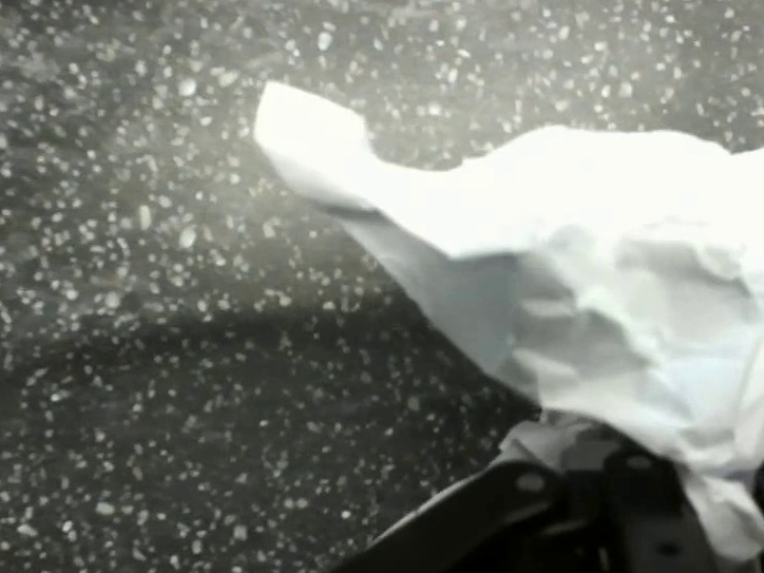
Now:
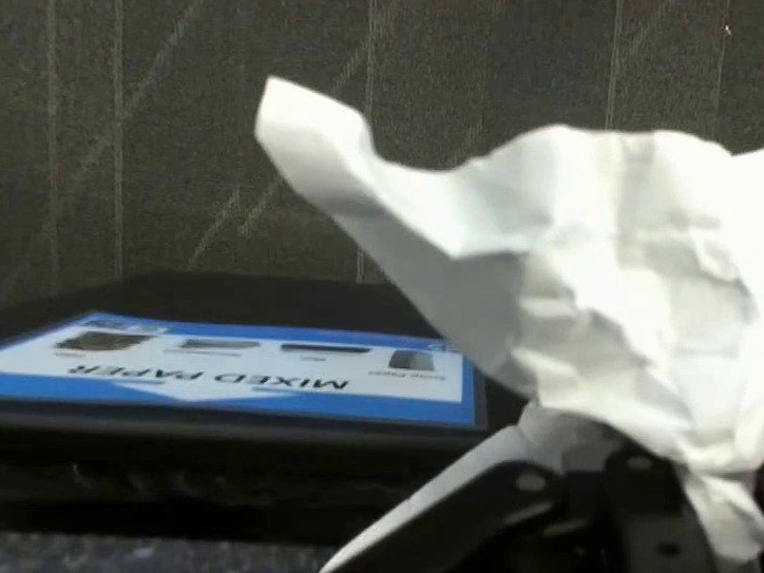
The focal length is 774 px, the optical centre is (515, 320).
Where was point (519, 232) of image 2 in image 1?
moved
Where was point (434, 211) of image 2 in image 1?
moved
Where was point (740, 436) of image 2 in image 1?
moved
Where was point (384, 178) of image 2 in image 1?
moved
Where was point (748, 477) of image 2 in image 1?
on the gripper
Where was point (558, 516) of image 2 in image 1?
on the gripper
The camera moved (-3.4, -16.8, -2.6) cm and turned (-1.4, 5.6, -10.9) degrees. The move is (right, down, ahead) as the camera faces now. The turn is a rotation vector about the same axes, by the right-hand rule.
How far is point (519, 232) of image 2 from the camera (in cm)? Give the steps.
In image 1: it moved, so can't triangulate
Depth by eye: about 12.5 cm
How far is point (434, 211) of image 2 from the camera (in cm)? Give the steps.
In image 1: it moved, so can't triangulate
Depth by eye: about 12.6 cm
